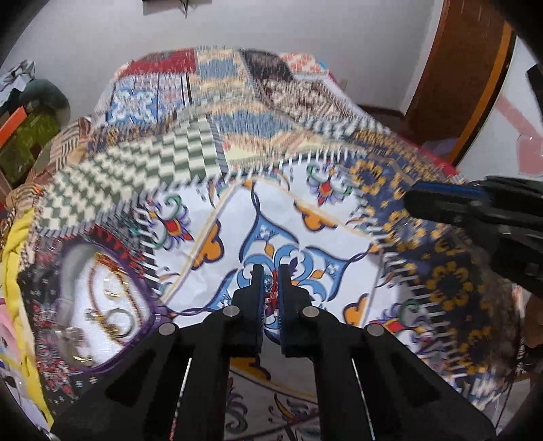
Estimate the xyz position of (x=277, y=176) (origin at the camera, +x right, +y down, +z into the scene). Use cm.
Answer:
(0.5, -3.8, 18.2)

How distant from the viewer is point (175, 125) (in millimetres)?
309

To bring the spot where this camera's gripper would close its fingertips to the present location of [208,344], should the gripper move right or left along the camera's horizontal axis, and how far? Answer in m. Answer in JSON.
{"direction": "left", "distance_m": 0.022}

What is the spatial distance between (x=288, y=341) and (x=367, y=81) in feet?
6.644

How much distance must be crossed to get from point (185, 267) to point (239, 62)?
0.616m

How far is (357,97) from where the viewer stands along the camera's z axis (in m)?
1.564

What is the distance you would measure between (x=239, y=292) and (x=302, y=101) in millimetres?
526

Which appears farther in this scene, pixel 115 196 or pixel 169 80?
pixel 169 80

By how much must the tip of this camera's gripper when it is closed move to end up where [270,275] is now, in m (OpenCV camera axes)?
(-0.001, 0.009, 0.027)

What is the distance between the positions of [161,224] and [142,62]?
24.34 inches

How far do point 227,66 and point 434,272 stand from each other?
65.8cm

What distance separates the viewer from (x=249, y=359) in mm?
117

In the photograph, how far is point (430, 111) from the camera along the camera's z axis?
1.295m

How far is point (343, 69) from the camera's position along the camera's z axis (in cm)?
128.9

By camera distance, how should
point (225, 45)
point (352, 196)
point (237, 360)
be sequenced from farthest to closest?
point (225, 45) → point (352, 196) → point (237, 360)

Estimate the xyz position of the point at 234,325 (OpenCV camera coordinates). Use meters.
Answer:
(-0.015, 0.042, 0.074)

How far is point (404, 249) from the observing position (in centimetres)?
15.5

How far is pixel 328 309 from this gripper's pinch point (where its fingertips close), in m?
0.056

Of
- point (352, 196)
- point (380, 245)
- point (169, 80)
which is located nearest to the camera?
point (380, 245)

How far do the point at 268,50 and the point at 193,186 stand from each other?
1.423 meters

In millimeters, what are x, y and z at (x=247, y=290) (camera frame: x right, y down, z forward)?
(-12, 35, 96)

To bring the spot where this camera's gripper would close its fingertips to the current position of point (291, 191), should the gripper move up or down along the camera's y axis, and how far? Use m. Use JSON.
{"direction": "up", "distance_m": 0.059}

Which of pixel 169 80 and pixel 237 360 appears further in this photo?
pixel 169 80

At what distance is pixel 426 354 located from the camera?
10.0cm

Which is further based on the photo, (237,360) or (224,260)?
(224,260)

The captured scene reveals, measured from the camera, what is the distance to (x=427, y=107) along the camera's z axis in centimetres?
130.9

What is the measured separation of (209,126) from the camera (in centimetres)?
23.2
